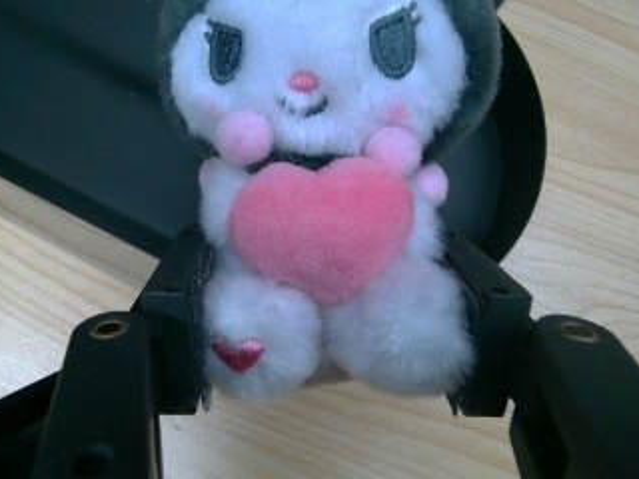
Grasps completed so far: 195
Q: the point at (108, 130) further from lens than the point at (392, 326)
Answer yes or no.
A: yes
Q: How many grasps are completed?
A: 195 grasps
Q: I need to know which of the point at (566, 134) and the point at (392, 354) is farther from the camera. Reply in plain English.
A: Of the point at (566, 134) and the point at (392, 354), the camera is farther from the point at (566, 134).
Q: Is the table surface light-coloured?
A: Yes, the surface is a light wood grain.
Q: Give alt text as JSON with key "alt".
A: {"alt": "A white and dark grey plush toy with a pink heart between two black gripper fingers"}
Q: Report the depth value at the point at (550, 234). Reply in plain English.
A: Along the camera's viewing axis, the point at (550, 234) is 195 mm out.
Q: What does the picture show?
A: A black gripper is around a fluffy white and dark grey plush toy with a pink heart, with a dark tray behind it on a light wooden surface.
Q: Taking the point at (224, 320) as the closer one, how much farther is the point at (488, 136)? Reply in plain English.
A: The additional distance from the camera to the point at (488, 136), beyond the point at (224, 320), is 122 mm.
